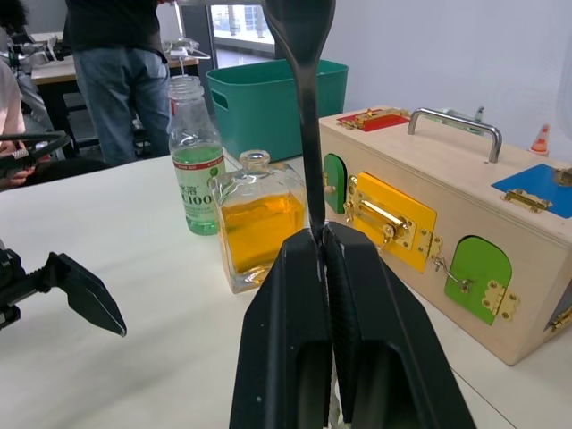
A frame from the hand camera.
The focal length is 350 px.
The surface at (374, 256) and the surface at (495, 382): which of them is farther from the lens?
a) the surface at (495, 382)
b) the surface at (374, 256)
a
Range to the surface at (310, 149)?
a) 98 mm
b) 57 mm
a
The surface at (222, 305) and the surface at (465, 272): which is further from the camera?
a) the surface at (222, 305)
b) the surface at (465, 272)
a
